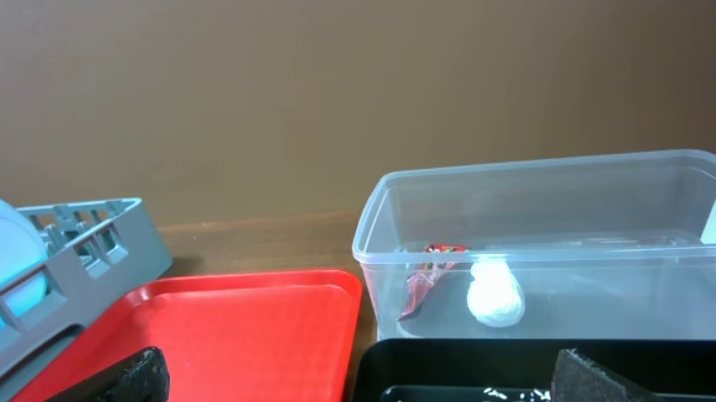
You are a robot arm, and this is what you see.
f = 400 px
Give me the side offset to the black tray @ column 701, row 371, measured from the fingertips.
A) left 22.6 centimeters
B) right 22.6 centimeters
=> B)
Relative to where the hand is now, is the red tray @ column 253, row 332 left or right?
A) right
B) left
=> B)
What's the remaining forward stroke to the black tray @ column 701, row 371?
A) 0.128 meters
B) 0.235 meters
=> A)
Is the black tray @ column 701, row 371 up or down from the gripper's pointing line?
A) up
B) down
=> B)
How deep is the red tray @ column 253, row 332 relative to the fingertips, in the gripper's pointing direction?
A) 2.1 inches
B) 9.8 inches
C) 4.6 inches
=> B)
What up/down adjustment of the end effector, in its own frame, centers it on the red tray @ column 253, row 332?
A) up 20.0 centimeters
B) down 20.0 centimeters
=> B)
